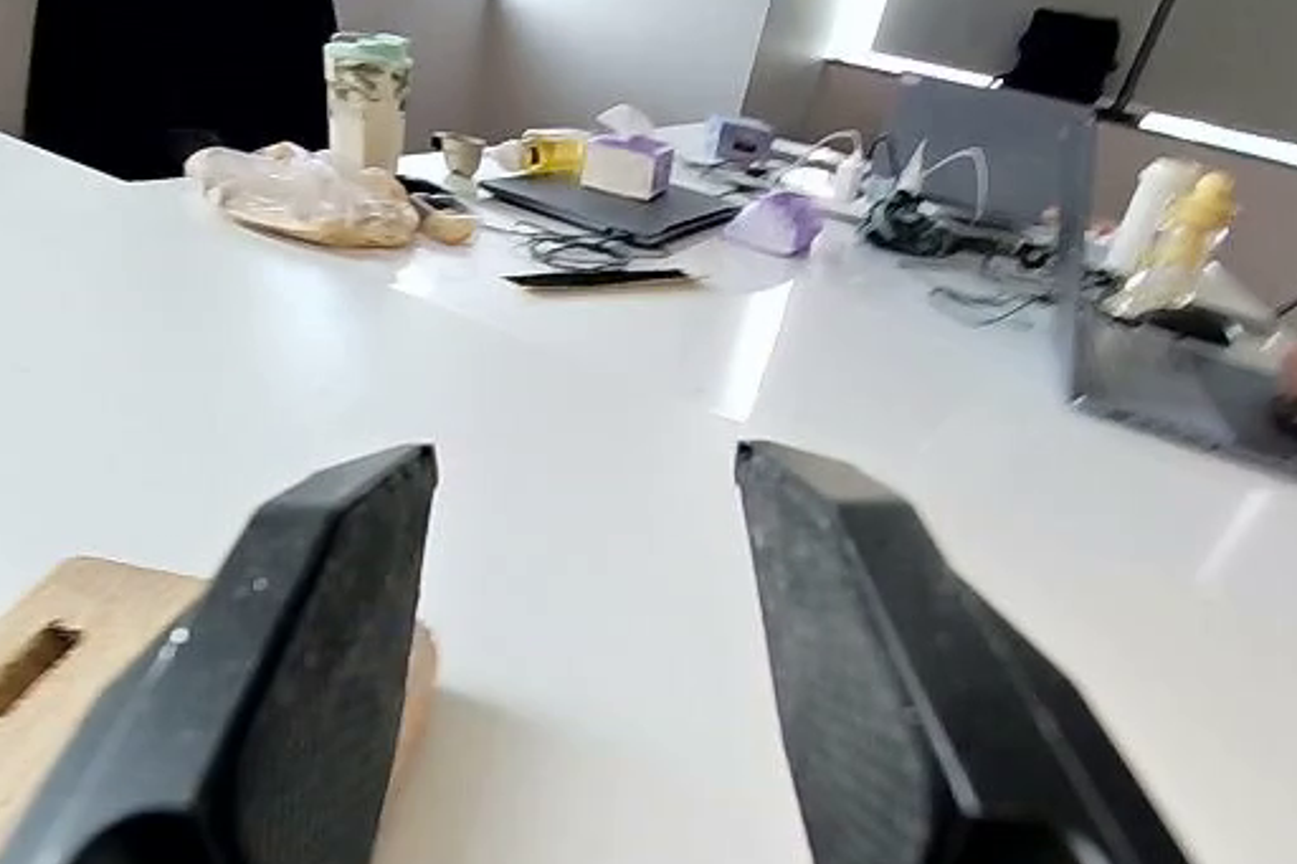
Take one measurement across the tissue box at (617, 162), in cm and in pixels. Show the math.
Real span ≈ 9.9 cm
Endpoints: (585, 156), (669, 173)
Apparent span = √((669 - 585)² + (173 - 156)²) = 86 px
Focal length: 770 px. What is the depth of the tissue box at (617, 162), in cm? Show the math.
Depth = focal length × real span / apparent span = 770 × 9.9 / 86 = 88.6 cm
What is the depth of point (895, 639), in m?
0.061
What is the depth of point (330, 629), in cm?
6.7
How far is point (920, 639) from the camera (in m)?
0.061
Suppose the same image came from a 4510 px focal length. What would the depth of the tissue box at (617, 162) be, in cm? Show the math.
Depth = focal length × real span / apparent span = 4510 × 9.9 / 86 = 519.2 cm
